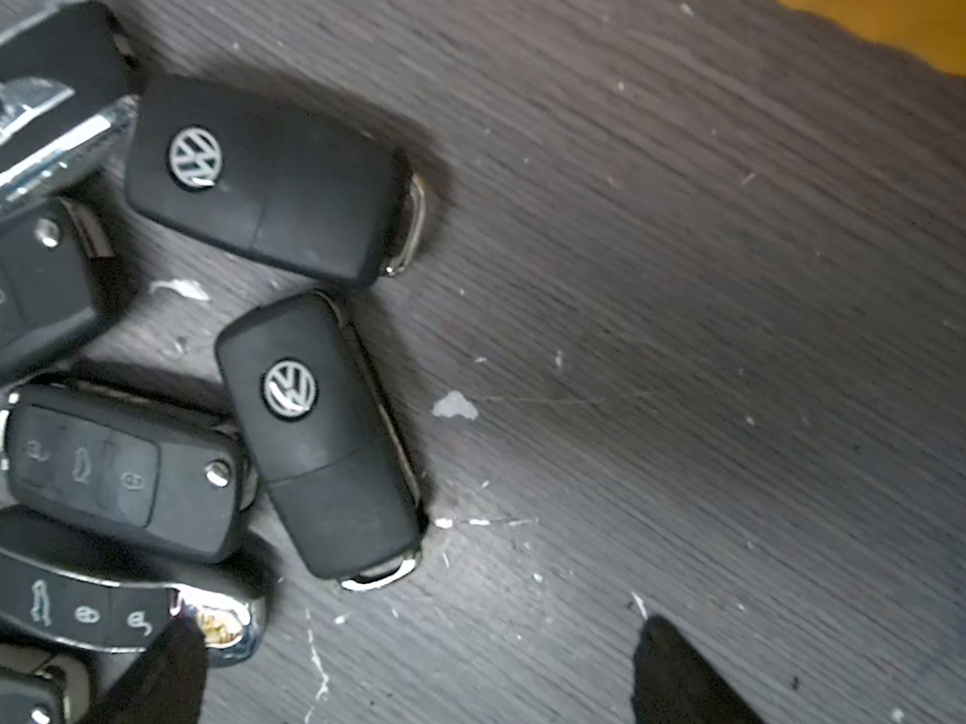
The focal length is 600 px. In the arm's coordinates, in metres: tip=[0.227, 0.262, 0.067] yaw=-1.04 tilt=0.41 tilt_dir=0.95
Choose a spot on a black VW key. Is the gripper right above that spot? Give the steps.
Black VW key: at (12, 295)
Going straight down, the gripper lands at: (478, 501)
Offset right in the picture ≈ -0.109 m
Offset up in the picture ≈ 0.047 m
Picture right, in the arm's axes = (cos(yaw), sin(yaw)) = (cos(-1.04), sin(-1.04)) = (0.506, -0.862)
Picture up, in the arm's axes = (-sin(yaw), cos(yaw)) = (0.862, 0.506)
Move = offset right · picture right + offset up · picture up = -0.109 · (0.506, -0.862) + 0.047 · (0.862, 0.506) = (-0.015, 0.118) m
Target = tip + move = (0.227, 0.262) + (-0.015, 0.118) = (0.212, 0.380) m
Length of the move = √((-0.015)² + 0.118²) = 0.119 m
Lined up (within 0.02 m)? 0.119 ≥ 0.02, so no
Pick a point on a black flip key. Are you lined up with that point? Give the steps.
Black flip key: at (250, 173)
Going straight down, the gripper lands at: (478, 501)
Offset right in the picture ≈ -0.047 m
Offset up in the picture ≈ 0.073 m
Picture right, in the arm's axes = (cos(yaw), sin(yaw)) = (cos(-1.04), sin(-1.04)) = (0.506, -0.862)
Picture up, in the arm's axes = (-sin(yaw), cos(yaw)) = (0.862, 0.506)
Move = offset right · picture right + offset up · picture up = -0.047 · (0.506, -0.862) + 0.073 · (0.862, 0.506) = (0.039, 0.077) m
Target = tip + move = (0.227, 0.262) + (0.039, 0.077) = (0.266, 0.339) m
Length of the move = √(0.039² + 0.077²) = 0.086 m
Lined up (within 0.02 m)? 0.086 ≥ 0.02, so no
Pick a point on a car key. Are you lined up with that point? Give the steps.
Car key: at (292, 359)
Going straight down, the gripper lands at: (478, 501)
Offset right in the picture ≈ -0.038 m
Offset up in the picture ≈ 0.035 m
Picture right, in the arm's axes = (cos(yaw), sin(yaw)) = (cos(-1.04), sin(-1.04)) = (0.506, -0.862)
Picture up, in the arm's axes = (-sin(yaw), cos(yaw)) = (0.862, 0.506)
Move = offset right · picture right + offset up · picture up = -0.038 · (0.506, -0.862) + 0.035 · (0.862, 0.506) = (0.011, 0.050) m
Target = tip + move = (0.227, 0.262) + (0.011, 0.050) = (0.238, 0.312) m
Length of the move = √(0.011² + 0.050²) = 0.051 m
Lined up (within 0.02 m)? 0.051 ≥ 0.02, so no
